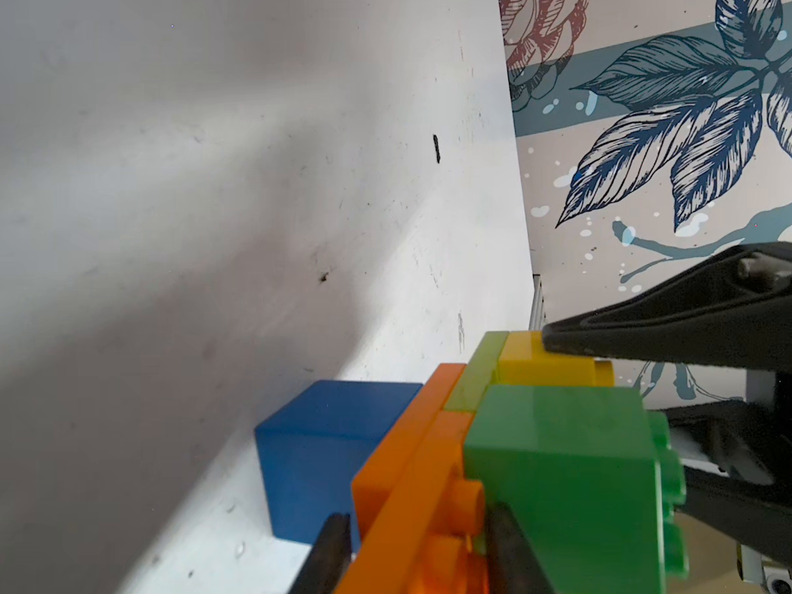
Identify whether the lime green brick at column 476, row 370 is left or right of the gripper in the image. Answer: Right.
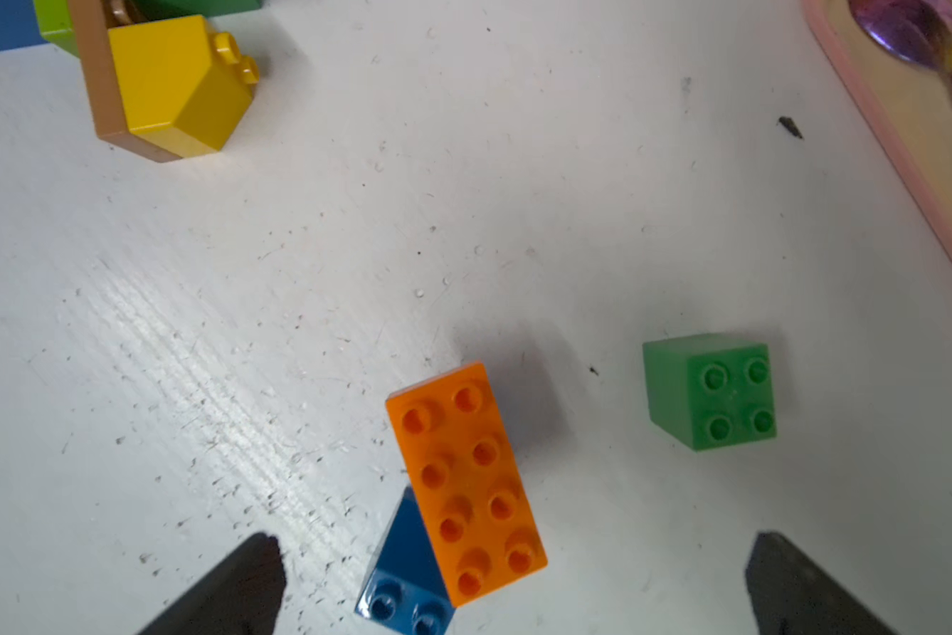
Identify whether the purple spoon at column 905, row 21 is left or right of the gripper in the image. Answer: Right.
